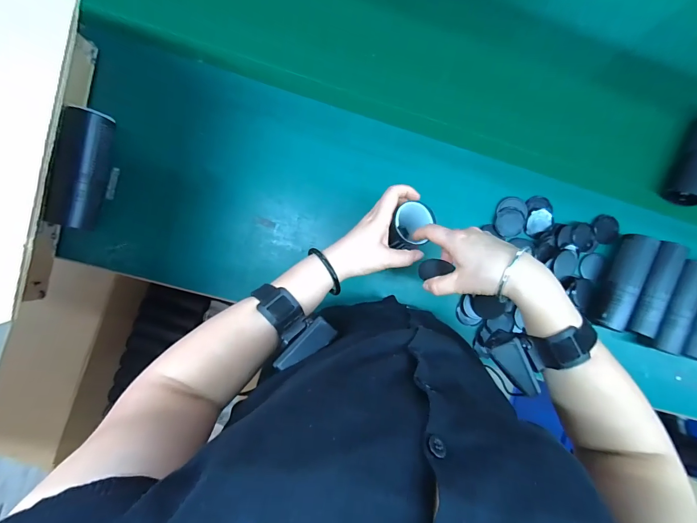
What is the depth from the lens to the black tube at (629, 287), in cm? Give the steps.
Opposite edges: (643, 235), (606, 327)
Real size across the view ~ 17.0 cm
Apparent size = sqrt((643 - 606)**2 + (327 - 235)**2) = 99 px
Focal length ~ 330 px
Depth = focal length * real size / apparent size = 330 * 17.0 / 99 = 56.7 cm
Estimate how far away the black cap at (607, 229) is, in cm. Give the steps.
Opposite edges: (605, 214), (605, 244)
Real size across the view ~ 5.3 cm
Apparent size = 244 - 214 = 30 px
Depth = focal length * real size / apparent size = 330 * 5.3 / 30 = 58.3 cm
